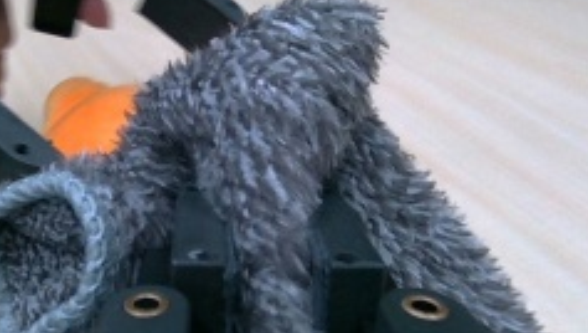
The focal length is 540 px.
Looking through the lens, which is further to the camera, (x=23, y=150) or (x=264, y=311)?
(x=23, y=150)

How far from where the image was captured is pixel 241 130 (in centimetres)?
8.1

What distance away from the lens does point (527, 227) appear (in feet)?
0.844

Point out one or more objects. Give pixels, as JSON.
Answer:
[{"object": "grey fuzzy cloth", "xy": [284, 115]}]

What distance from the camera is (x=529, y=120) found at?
31.7 cm

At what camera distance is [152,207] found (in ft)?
0.271

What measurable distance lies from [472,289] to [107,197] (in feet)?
0.208

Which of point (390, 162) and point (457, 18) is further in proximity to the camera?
point (457, 18)

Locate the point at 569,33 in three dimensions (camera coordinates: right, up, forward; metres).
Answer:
(0.178, 0.087, 0.393)

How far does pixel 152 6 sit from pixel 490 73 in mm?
236

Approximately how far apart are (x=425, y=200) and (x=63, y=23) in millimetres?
151

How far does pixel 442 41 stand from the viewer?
0.383m

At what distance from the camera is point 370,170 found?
3.85 inches

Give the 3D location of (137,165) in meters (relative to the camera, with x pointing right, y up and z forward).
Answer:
(-0.025, 0.000, 0.084)

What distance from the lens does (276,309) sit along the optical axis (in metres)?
0.070

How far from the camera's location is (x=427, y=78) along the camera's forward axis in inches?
13.68

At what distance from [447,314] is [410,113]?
0.838 ft

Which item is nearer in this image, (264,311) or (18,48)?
(264,311)
